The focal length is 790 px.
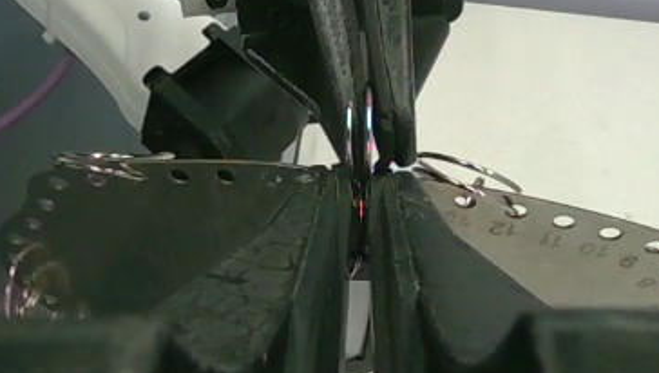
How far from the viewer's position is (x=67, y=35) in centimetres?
44.9

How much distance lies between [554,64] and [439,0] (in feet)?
1.616

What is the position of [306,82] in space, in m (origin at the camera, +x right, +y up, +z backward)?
(-0.005, 0.024, -0.179)

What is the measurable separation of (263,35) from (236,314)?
121 millimetres

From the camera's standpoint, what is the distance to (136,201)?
175 mm

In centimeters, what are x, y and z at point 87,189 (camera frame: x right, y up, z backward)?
(-5.3, 0.0, -17.6)

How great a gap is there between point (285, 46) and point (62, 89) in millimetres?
471

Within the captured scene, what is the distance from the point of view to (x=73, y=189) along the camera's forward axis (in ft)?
0.583

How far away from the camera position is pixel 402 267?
0.099 meters

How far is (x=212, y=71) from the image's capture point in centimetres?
43.5

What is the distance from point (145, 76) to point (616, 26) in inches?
18.12

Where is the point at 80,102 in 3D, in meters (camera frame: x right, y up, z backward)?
(-0.189, 0.066, -0.608)

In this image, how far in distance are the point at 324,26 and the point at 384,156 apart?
0.027m

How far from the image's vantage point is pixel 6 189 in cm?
55.7

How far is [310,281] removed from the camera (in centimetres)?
9.8

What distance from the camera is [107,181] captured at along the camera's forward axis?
0.175 meters

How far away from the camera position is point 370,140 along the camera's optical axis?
0.144 m
